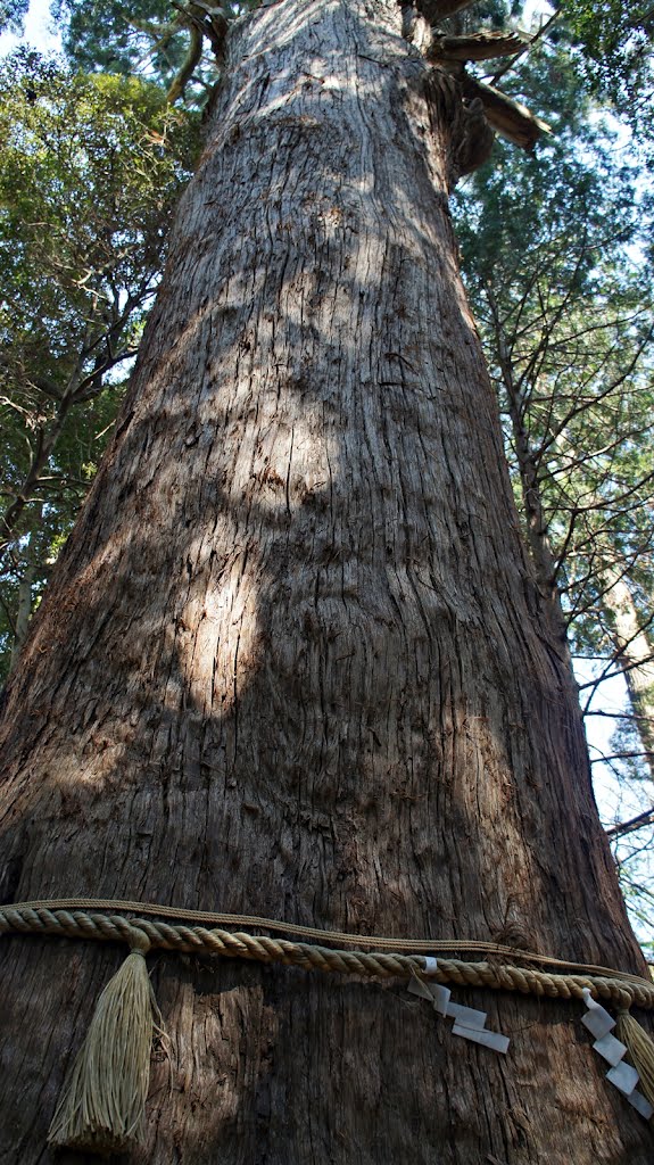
Input: Can you measure the hanging straw tassel at (110, 1065) to the point at (412, 887)?
Output: About 0.71 m
Input: The hanging straw tassel at (110, 1065) further away than the point at (412, 887)? Reply YES or NO.
Output: NO
Input: Estimate the true distance between the point at (494, 942) and the point at (272, 983).
Output: About 0.48 m
Input: The point at (282, 986) — depth?
Output: About 2.18 m
